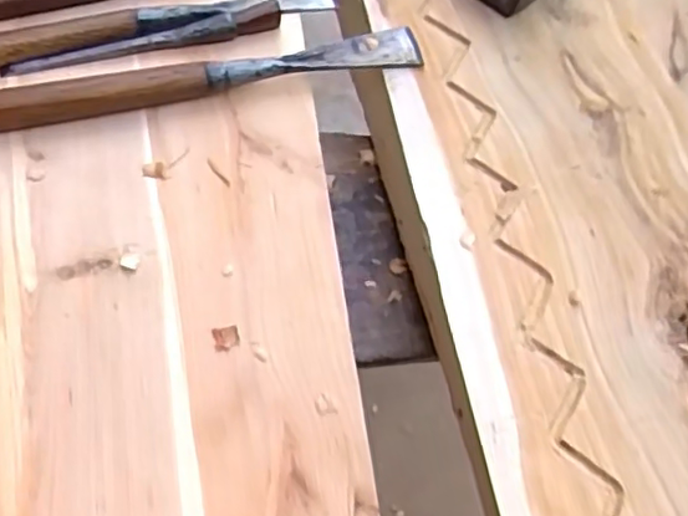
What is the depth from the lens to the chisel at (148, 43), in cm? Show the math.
Edges: (7, 77), (279, 9)
Physical span across the line of sight ≈ 14.5 cm
Span in the image = √((279 - 7)² + (77 - 9)²) = 280 px
Focal length ≈ 710 px
Distance from the camera = focal length · physical span / span in the image = 710 · 14.5 / 280 = 36.8 cm
